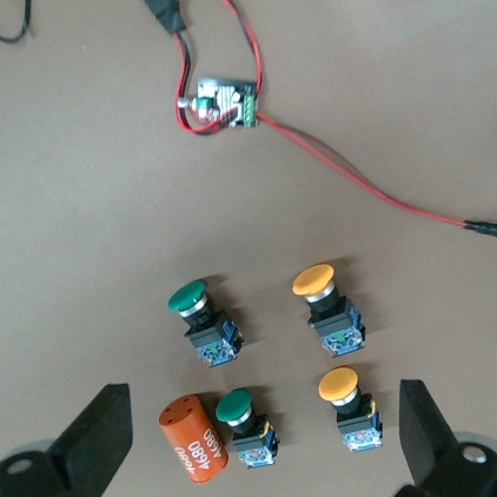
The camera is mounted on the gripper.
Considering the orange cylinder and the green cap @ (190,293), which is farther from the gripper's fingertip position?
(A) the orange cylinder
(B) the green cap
(A) the orange cylinder

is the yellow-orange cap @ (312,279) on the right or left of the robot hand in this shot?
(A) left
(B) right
(B) right

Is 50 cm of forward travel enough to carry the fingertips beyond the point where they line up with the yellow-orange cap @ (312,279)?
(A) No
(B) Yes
(B) Yes

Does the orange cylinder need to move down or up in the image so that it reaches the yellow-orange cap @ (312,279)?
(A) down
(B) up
(B) up

